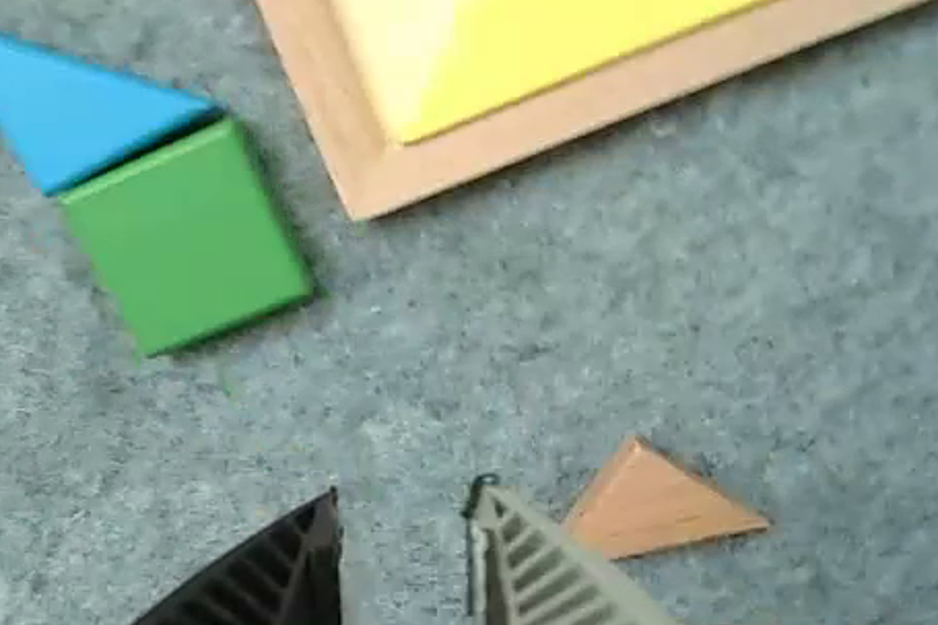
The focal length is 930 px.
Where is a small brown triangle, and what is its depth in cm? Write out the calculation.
Position in the image: (656, 502)
Endpoints: (646, 553), (696, 473)
Size in pixels = sqrt((696 - 646)^2 + (553 - 473)^2) = 94 px
Physical size: about 1.9 cm
Distance from the camera = focal length * physical size / size in pixels = 930 * 1.9 / 94 = 18.8 cm
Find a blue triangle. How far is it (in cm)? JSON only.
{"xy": [69, 97], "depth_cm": 15.9}
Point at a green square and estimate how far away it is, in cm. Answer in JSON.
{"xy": [186, 232], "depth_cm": 16.7}
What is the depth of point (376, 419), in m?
0.19
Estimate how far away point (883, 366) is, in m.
0.18
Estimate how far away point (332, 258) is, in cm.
17.8
